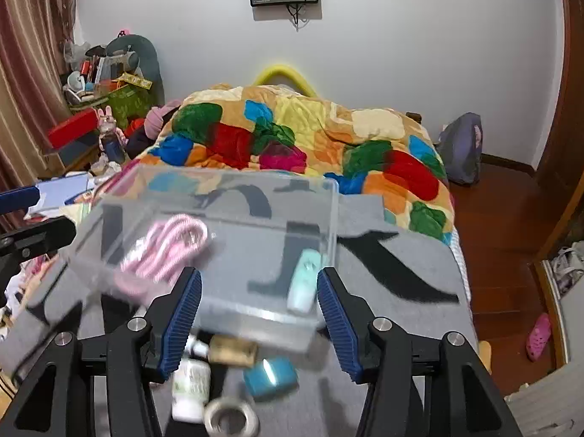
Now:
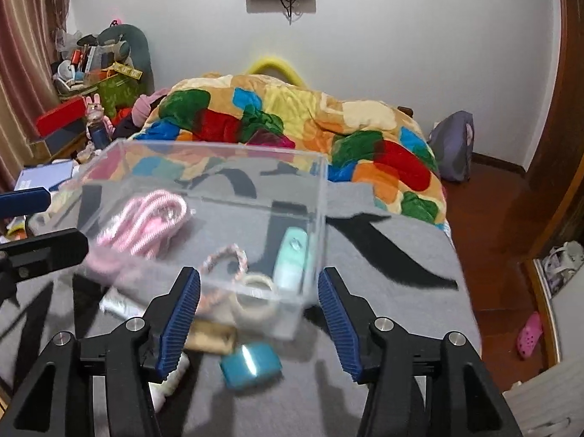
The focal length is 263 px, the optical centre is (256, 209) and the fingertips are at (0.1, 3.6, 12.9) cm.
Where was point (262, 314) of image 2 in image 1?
[279, 330]
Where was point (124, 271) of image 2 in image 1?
[151, 292]
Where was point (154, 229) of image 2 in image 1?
[178, 253]
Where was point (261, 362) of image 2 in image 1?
[280, 373]
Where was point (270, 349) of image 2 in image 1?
[288, 362]
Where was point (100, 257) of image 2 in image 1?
[127, 280]
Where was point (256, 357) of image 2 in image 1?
[275, 369]
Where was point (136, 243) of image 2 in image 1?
[162, 267]
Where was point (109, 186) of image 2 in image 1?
[129, 207]
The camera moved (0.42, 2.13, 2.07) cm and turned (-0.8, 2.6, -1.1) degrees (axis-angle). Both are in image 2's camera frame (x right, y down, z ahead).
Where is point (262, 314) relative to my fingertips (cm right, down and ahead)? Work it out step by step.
Match in image 1: (279, 330)
Lens distortion: too large to triangulate
Depth by eye ≈ 16.0 cm
Right of the camera ≈ 0.4 cm
Down from the camera ≈ 6.8 cm
From the fingertips = (right, down, depth) − fingertips = (0.4, 6.8, 16.0) − (0.1, 3.6, 12.9) = (0.3, 3.2, 3.1) cm
Would closing now pinch that exact spot? no
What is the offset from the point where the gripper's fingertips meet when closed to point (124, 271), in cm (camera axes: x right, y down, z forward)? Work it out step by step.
Match in image 1: (151, 292)
Lens distortion: too large to triangulate
Depth by eye ≈ 17.5 cm
Right of the camera ≈ -9.9 cm
Down from the camera ≈ 4.7 cm
From the fingertips = (right, down, depth) − fingertips = (-9.9, 4.7, 17.5) − (0.1, 3.6, 12.9) = (-10.0, 1.1, 4.6) cm
Would closing now pinch that exact spot? no
